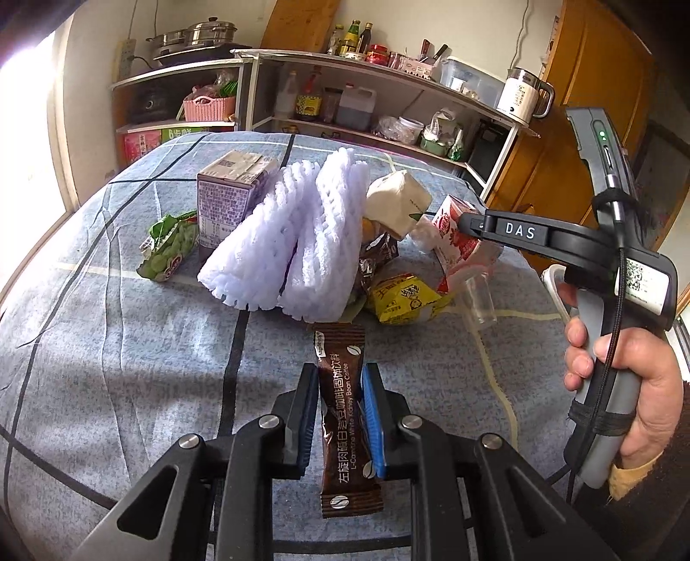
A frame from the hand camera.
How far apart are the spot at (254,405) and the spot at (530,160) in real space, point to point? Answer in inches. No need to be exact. about 55 in
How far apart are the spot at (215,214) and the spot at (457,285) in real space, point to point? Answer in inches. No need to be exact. about 7 in
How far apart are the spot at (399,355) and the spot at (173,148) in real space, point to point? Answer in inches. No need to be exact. about 18 in
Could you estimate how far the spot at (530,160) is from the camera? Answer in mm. about 875 mm
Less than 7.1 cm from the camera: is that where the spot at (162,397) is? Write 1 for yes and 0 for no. 0
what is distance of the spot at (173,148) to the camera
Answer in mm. about 315 mm
